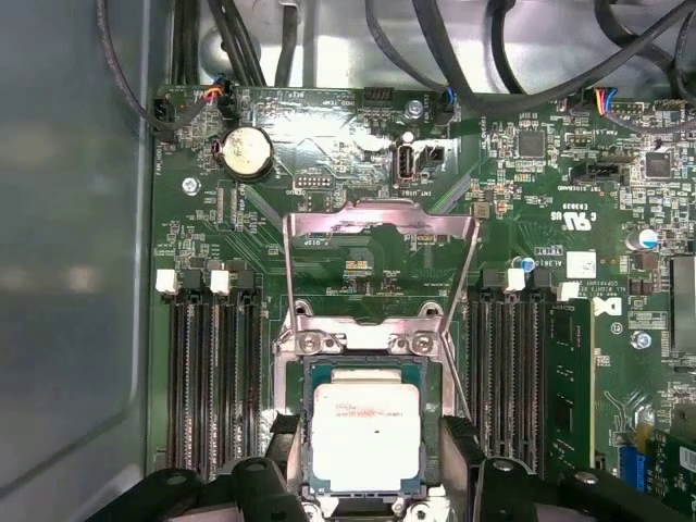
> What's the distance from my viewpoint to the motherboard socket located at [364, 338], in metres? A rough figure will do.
Close to 0.18 m.
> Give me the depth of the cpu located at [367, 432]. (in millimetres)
Close to 174 mm.
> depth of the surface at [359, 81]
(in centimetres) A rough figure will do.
20 cm.
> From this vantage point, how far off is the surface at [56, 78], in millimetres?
I'd estimate 120 mm.
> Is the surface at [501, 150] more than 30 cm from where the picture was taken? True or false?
false
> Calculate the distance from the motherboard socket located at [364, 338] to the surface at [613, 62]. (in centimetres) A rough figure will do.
The distance is about 15 cm.
